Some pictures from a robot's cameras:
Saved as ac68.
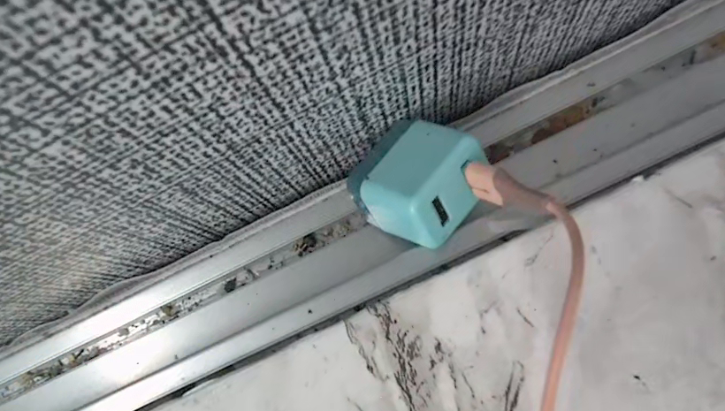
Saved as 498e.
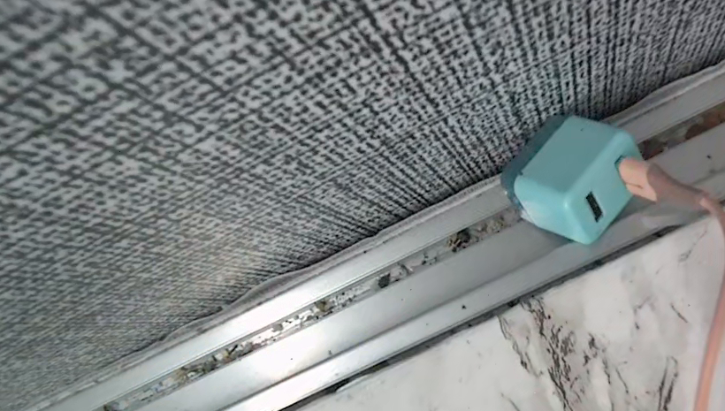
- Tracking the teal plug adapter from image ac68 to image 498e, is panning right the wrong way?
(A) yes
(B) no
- B
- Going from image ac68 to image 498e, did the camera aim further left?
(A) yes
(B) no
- A
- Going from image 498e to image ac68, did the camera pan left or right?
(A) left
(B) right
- B
